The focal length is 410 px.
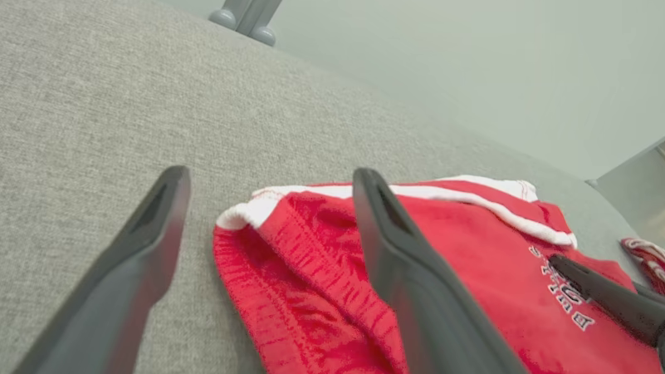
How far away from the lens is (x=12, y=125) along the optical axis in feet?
0.452

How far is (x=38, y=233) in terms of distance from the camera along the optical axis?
0.405 feet

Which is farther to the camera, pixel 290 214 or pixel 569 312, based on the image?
pixel 569 312

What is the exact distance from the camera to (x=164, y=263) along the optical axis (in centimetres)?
8.0

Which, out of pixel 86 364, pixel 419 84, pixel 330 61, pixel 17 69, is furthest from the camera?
pixel 419 84

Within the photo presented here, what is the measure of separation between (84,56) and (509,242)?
0.269 m

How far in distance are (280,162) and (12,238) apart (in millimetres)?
132

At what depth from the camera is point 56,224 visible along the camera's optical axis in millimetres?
129

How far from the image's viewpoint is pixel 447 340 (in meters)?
0.070

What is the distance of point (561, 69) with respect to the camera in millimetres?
805

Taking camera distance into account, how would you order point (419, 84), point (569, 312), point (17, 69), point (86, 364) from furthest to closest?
point (419, 84)
point (569, 312)
point (17, 69)
point (86, 364)

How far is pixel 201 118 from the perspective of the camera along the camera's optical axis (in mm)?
205

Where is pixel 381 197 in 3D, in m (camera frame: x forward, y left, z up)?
(0.096, -0.011, -0.002)

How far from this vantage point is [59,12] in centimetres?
19.0

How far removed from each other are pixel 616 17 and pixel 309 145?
2.415 feet

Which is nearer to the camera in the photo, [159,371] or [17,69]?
[159,371]

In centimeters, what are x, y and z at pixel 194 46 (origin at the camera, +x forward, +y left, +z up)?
(24.9, 9.0, 9.3)

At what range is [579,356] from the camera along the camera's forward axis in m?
0.234

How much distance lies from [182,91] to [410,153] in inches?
7.19

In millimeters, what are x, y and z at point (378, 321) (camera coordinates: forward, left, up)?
(148, -15, -46)

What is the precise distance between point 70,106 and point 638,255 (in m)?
0.550

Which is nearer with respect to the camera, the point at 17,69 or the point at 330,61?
the point at 17,69
